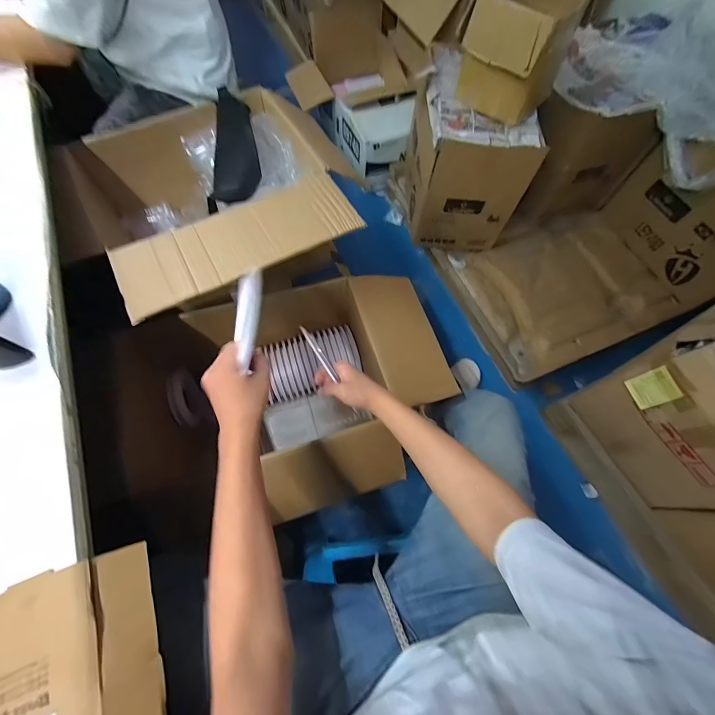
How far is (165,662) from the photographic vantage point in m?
0.36

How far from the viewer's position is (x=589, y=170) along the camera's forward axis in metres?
1.23

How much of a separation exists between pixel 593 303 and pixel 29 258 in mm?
1698

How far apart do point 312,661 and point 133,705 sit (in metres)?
0.20

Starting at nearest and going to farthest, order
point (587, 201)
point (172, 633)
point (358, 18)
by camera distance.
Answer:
point (172, 633), point (587, 201), point (358, 18)

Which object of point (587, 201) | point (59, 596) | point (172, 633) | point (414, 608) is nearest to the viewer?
point (59, 596)

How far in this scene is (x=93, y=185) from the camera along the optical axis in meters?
0.85

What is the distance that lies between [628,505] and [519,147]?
3.616 ft

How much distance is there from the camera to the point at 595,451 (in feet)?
3.36

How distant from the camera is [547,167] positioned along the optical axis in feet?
4.09

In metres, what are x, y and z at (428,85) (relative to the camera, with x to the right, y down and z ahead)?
(0.240, -0.919, 1.121)

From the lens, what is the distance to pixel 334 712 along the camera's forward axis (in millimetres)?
396

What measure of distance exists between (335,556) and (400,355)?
0.53 metres

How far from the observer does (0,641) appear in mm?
327

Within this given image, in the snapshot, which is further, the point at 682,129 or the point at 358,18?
the point at 358,18

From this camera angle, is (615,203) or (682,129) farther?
(615,203)

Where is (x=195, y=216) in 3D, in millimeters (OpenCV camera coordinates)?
(-526, -458, 1074)

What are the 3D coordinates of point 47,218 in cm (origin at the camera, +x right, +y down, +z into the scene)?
(-50.6, -22.7, 54.0)

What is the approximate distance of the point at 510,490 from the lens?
414 millimetres

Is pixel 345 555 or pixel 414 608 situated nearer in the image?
pixel 414 608

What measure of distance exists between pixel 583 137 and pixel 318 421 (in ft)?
4.34

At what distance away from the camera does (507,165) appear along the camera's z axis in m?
1.02

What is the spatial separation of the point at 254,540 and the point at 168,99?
3.570 ft
